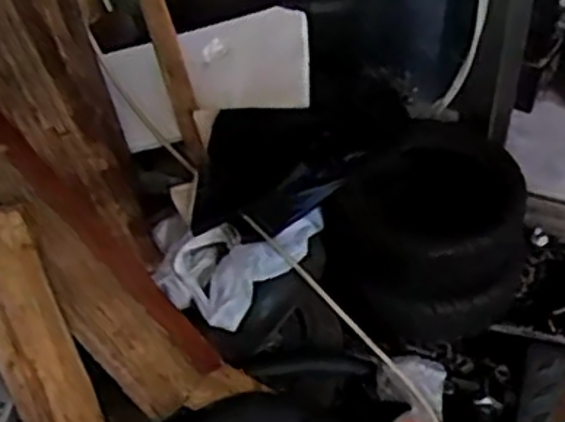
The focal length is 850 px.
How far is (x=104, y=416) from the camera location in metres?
1.009

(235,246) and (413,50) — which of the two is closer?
(235,246)

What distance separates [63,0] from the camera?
100.8 cm

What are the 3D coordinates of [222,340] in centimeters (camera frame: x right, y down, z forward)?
(-7.3, 15.7, 102.7)

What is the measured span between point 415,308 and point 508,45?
1.224 ft

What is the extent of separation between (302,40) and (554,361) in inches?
20.63

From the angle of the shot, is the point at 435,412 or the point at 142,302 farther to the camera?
the point at 435,412

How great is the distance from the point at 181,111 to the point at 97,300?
0.278 m

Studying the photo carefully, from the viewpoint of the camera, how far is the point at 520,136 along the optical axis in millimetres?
1423

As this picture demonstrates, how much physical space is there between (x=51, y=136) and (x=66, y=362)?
26.6cm

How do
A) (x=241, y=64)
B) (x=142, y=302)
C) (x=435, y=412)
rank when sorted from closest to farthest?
(x=142, y=302), (x=435, y=412), (x=241, y=64)

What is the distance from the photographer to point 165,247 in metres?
1.089

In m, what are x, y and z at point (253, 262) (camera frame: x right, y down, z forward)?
(-0.036, 0.062, 1.037)

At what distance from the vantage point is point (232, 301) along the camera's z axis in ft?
3.381

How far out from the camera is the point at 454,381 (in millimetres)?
1122

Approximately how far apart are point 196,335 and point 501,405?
1.333 ft

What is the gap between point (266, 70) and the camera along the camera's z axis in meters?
1.164

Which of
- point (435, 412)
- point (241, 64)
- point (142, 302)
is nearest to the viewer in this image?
point (142, 302)

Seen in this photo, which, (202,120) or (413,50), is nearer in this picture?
(202,120)

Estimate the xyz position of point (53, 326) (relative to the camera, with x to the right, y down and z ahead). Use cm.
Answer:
(-26.0, 13.1, 96.3)

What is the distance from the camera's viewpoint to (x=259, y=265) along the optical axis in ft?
3.398

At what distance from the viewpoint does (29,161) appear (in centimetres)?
97.8

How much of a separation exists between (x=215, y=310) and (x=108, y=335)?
13.9cm
